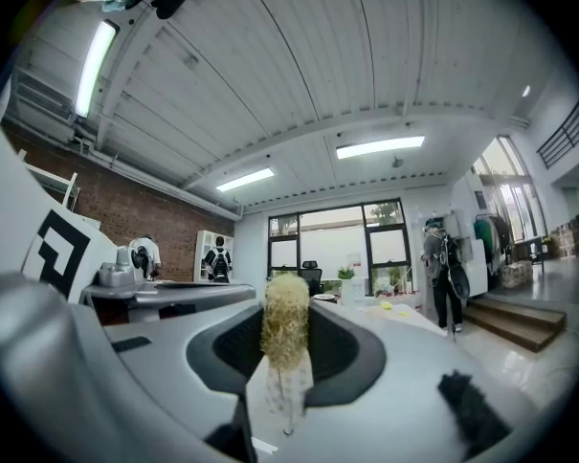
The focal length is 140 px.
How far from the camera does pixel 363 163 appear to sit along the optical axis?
7.870 ft

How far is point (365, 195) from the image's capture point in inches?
125.60

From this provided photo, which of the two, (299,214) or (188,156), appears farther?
(299,214)

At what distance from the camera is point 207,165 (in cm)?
242.2

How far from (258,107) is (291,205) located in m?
2.662

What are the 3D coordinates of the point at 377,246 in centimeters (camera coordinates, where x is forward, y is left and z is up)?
(300.6, -202.3, -34.5)

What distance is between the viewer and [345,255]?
327.3cm

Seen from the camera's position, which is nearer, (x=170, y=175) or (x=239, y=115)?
(x=239, y=115)

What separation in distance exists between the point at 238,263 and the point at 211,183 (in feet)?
7.717

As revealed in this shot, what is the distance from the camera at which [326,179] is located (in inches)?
117.54

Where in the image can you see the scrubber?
[286,332]

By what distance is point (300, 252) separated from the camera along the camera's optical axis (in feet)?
12.233

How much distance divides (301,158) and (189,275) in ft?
11.382

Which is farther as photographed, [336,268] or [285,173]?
[336,268]

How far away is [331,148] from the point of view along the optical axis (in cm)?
209.2

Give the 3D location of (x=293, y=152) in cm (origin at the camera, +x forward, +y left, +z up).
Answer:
(223.2, -6.2, 132.3)

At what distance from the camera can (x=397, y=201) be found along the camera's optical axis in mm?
2997

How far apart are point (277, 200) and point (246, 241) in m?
1.506
